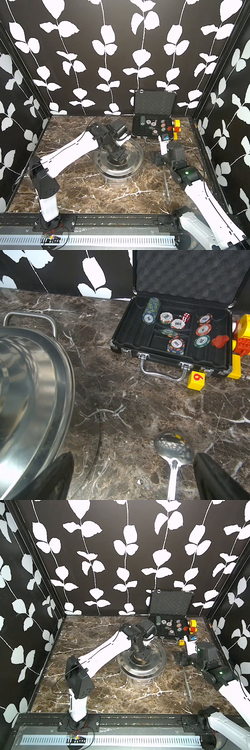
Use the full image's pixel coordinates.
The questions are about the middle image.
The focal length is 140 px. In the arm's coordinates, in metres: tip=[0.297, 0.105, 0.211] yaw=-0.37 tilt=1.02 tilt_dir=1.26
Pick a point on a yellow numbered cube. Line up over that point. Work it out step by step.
Yellow numbered cube: pixel (196, 379)
Spot straight below the gripper: (141, 466)
Offset right in the picture ≈ 0.123 m
Offset up in the picture ≈ 0.148 m
Picture right, in the arm's axes = (cos(yaw), sin(yaw)) = (cos(-0.37), sin(-0.37)) = (0.932, -0.362)
Picture up, in the arm's axes = (-sin(yaw), cos(yaw)) = (0.362, 0.932)
Move = offset right · picture right + offset up · picture up = 0.123 · (0.932, -0.362) + 0.148 · (0.362, 0.932) = (0.168, 0.093) m
Goal = tip + move = (0.297, 0.105) + (0.168, 0.093) = (0.465, 0.198) m
Length of the move = √(0.168² + 0.093²) = 0.192 m
Lined up before moving (within 0.02 m)? 0.192 ≥ 0.02, so no
